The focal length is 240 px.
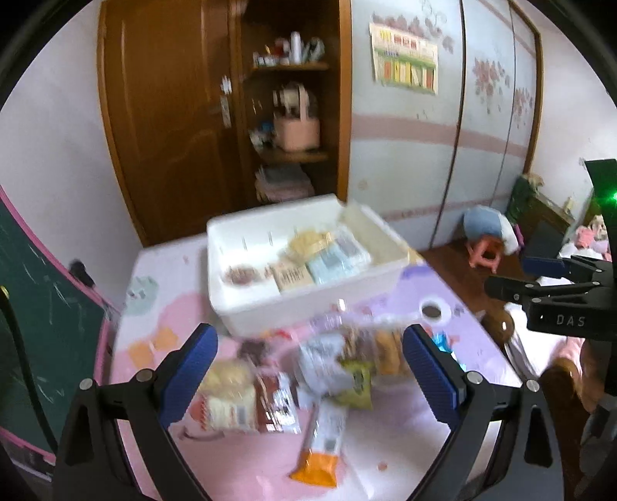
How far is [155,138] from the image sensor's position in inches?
43.21

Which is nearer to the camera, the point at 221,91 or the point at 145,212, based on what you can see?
the point at 221,91

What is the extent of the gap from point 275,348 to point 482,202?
6.485 ft

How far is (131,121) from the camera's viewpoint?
95.5 cm

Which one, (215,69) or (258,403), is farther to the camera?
(215,69)

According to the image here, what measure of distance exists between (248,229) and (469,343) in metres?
0.488

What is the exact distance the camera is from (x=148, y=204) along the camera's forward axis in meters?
1.330

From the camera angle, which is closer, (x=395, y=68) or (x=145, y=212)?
(x=395, y=68)

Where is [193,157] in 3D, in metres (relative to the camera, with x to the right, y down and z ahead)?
(-0.716, -0.657, 1.271)

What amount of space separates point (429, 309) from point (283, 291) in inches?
10.54

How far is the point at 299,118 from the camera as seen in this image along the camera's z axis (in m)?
0.943

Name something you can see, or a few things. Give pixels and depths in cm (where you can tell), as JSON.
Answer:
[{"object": "pink-and-purple table", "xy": [239, 463]}, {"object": "green chalkboard", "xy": [42, 339]}, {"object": "orange-ended bar", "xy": [322, 439], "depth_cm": 22.1}, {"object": "white bin", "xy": [309, 305], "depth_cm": 34.1}, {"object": "wooden wardrobe", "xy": [231, 116], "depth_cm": 119.1}]

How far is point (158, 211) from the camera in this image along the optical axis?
1.392m

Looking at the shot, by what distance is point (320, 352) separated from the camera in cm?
27.1

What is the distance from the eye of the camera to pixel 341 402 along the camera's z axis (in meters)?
0.260

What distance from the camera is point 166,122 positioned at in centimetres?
106.4

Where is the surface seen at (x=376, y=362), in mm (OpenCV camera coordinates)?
(92, 134, 284)

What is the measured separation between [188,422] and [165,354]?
0.129 metres
